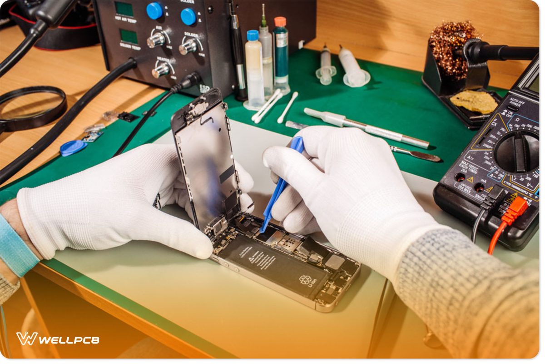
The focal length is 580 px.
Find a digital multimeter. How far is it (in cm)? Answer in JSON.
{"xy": [500, 164], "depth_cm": 56.1}
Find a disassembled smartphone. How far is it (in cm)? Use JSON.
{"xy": [239, 227], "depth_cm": 56.6}
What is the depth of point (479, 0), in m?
0.785
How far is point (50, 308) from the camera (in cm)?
67.2
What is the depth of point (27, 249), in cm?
53.6
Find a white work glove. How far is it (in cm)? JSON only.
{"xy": [116, 204], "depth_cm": 53.7}
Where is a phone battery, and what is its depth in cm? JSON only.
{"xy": [275, 267], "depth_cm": 52.1}
